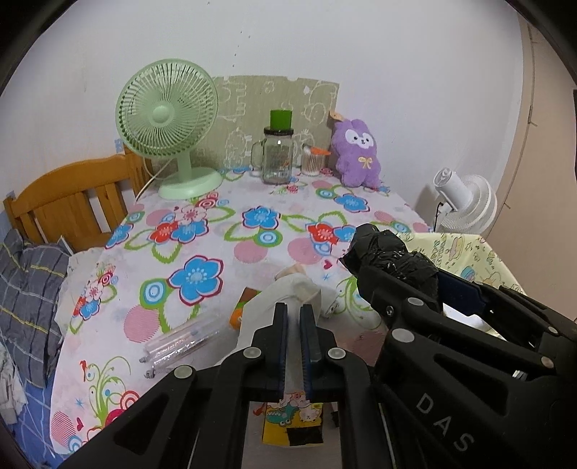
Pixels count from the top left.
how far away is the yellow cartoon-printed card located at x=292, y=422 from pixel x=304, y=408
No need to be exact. 2 centimeters
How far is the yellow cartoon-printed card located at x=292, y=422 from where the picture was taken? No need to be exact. 15 centimeters
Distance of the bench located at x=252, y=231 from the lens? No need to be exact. 39 centimeters
